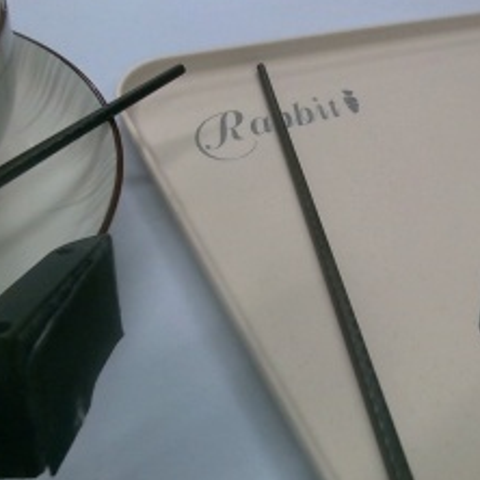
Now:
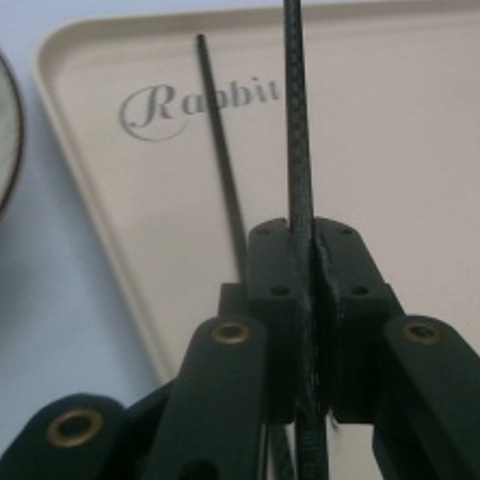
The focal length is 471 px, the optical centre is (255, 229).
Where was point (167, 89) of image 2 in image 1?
[236, 114]
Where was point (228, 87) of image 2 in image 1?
[291, 108]
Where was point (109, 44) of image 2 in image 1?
[179, 78]
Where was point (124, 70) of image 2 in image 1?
[195, 100]
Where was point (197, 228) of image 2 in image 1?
[279, 235]
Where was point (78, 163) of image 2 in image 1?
[165, 182]
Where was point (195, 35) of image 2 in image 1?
[256, 65]
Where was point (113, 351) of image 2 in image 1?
[213, 352]
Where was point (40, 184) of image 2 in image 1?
[130, 204]
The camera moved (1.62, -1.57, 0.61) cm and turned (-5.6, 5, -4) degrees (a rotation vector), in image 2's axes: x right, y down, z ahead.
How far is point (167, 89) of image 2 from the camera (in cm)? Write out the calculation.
Match in image 1: (236, 114)
Lens distortion: small
Without the rotation = (236, 114) rotated by (5.6, -5, 4) degrees = (203, 60)
Disparity in x = 203 − 167 = 36 px
Pixels from centre = 203 − 255 = -52 px
Depth = (focal length × move right − pixels from centre × move ahead) ÷ disparity = (471 × 1.62 − (-52) × 0.61) ÷ 36 = (763.02 − (-31.72)) ÷ 36 = 794.74 ÷ 36 = 22.1 cm
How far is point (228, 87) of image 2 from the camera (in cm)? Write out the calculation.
Match in image 1: (291, 108)
Lens distortion: small
Without the rotation = (291, 108) rotated by (5.6, -5, 4) degrees = (261, 60)
Disparity in x = 261 − 228 = 33 px
Pixels from centre = 261 − 255 = 6 px
Depth = (focal length × move right − pixels from centre × move ahead) ÷ disparity = (471 × 1.62 − 6 × 0.61) ÷ 33 = (763.02 − 3.66) ÷ 33 = 759.36 ÷ 33 = 23.0 cm
